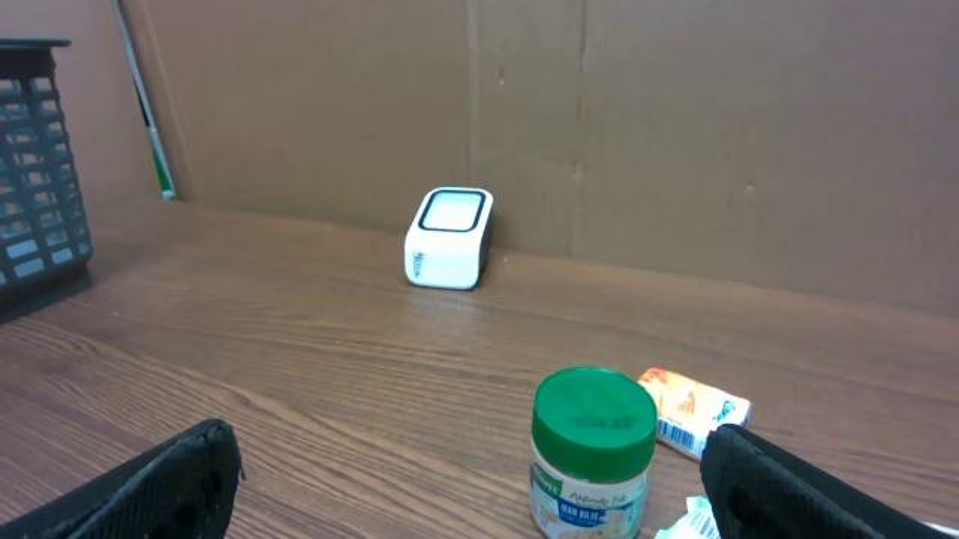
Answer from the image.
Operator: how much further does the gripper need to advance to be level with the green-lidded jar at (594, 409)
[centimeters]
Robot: Around 13cm.
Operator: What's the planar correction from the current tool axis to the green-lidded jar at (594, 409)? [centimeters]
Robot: Right by 6cm / down by 10cm.
